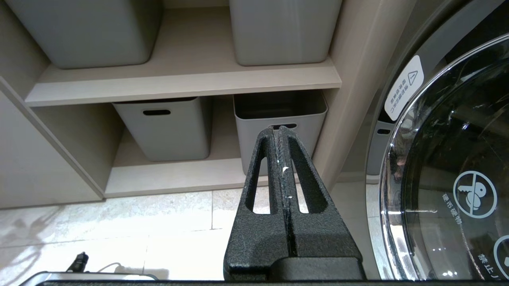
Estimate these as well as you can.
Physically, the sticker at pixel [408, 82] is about three inches in length.
